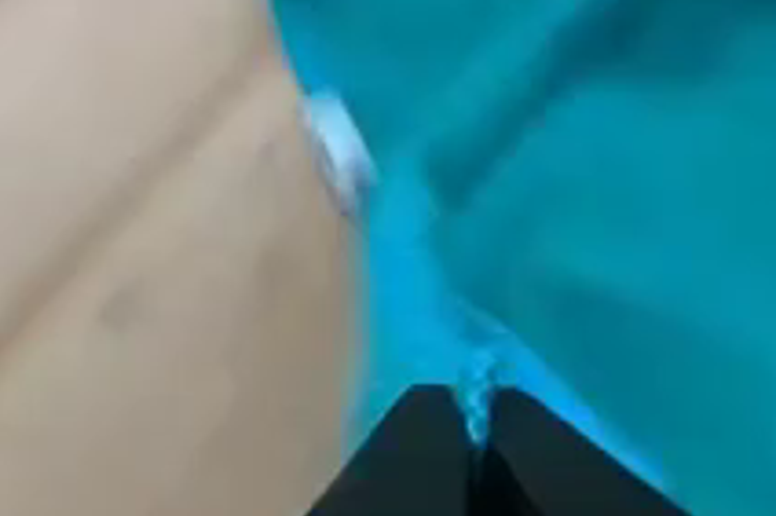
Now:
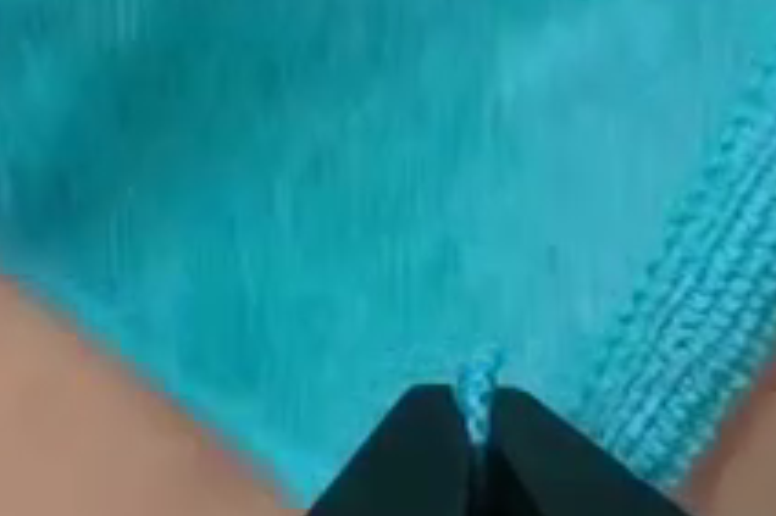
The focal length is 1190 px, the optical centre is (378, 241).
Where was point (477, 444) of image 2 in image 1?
on the gripper
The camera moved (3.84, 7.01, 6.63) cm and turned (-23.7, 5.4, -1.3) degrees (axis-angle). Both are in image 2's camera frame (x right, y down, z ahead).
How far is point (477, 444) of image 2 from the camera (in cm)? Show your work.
Match in image 1: it moves with the camera, so can't triangulate
Depth by eye ≈ 9.2 cm
